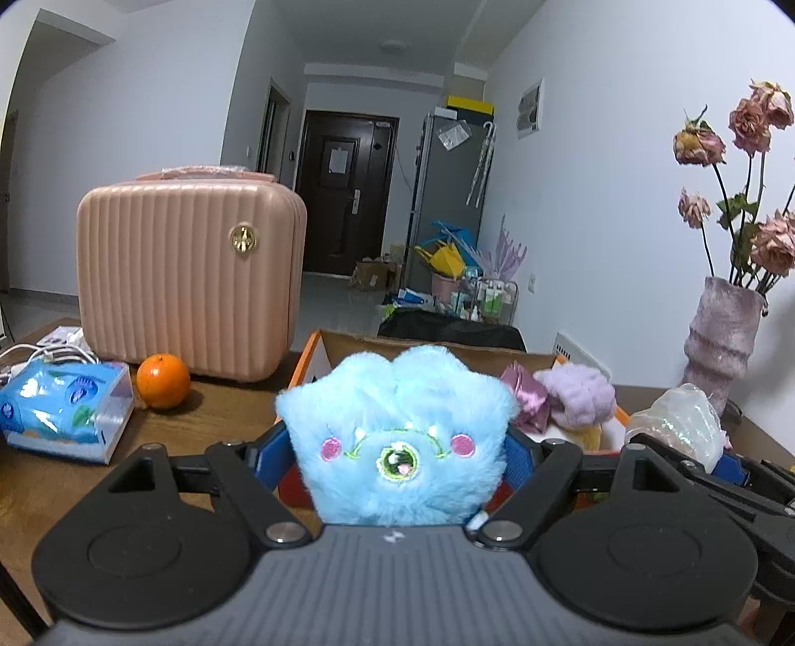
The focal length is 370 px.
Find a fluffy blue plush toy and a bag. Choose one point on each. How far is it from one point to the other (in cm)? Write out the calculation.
Fluffy blue plush toy: at (397, 427), depth: about 11.8 cm
Bag: at (680, 422), depth: about 14.6 cm
Difference across the image: about 14.7 cm
Depth difference = 14.6 - 11.8 = 2.8 cm
Straight-line distance = sqrt(difference across the image^2 + depth difference^2) = sqrt(14.7^2 + 2.8^2) = 15.0 cm
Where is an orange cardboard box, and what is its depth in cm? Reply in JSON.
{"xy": [308, 363], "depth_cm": 35.5}
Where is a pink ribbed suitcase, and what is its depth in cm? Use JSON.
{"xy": [189, 278], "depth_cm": 35.9}
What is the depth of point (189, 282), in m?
0.360
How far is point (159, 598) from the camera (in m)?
0.035
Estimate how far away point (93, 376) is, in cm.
25.9
